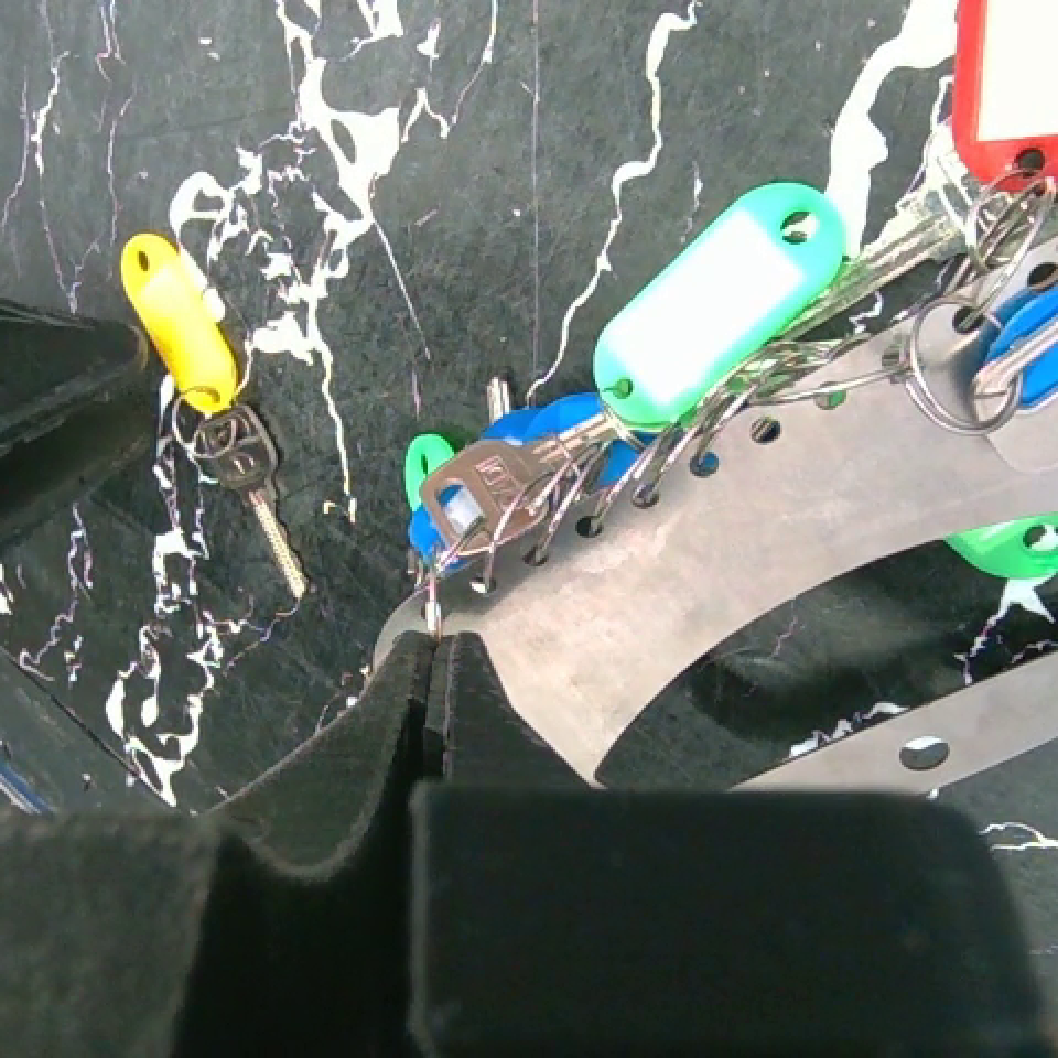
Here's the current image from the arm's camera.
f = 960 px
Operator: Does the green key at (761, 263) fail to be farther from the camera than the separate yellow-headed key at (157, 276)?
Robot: yes
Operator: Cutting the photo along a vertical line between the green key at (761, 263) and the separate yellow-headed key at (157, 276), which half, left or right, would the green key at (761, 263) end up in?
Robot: right
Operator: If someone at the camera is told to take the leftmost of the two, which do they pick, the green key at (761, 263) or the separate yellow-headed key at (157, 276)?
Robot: the separate yellow-headed key
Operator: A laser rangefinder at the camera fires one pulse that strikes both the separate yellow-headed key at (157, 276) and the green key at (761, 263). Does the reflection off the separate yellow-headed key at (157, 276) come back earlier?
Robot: no
